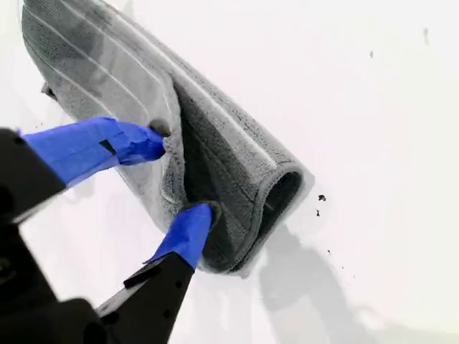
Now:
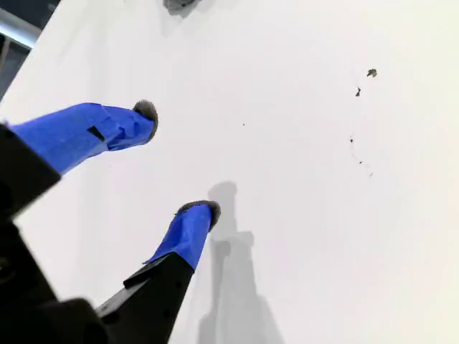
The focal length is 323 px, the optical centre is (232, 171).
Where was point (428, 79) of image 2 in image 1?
[365, 203]
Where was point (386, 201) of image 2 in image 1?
[368, 296]
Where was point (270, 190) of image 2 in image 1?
[279, 298]
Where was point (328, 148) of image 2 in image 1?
[313, 260]
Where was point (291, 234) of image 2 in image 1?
[309, 331]
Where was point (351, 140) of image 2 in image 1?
[328, 252]
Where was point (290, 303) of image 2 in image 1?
out of view
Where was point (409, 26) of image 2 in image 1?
[339, 163]
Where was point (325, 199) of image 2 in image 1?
[325, 300]
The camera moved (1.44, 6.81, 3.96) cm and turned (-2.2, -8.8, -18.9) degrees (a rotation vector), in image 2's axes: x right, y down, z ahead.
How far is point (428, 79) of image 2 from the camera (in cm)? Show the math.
Match in image 1: (365, 203)
Lens distortion: small
Corrected for the turn = (365, 203) rotated by (2.2, 8.8, 18.9) degrees = (408, 245)
Shift in y = 245 − 79 = 166 px
Pixels from centre = 245 − 171 = 74 px
Depth = (focal length × move down − pixels from centre × move ahead) / shift = (323 × 6.81 − 74 × 3.96) / 166 = (2199.63 − 293.04) / 166 = 1906.59 / 166 = 11.5 cm
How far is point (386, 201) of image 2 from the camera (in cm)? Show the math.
Match in image 1: (368, 296)
Lens distortion: small
Corrected for the turn = (368, 296) rotated by (2.2, 8.8, 18.9) degrees = (377, 338)
Shift in y = 338 − 201 = 137 px
Pixels from centre = 338 − 171 = 167 px
Depth = (focal length × move down − pixels from centre × move ahead) / shift = (323 × 6.81 − 167 × 3.96) / 137 = (2199.63 − 661.32) / 137 = 1538.31 / 137 = 11.2 cm
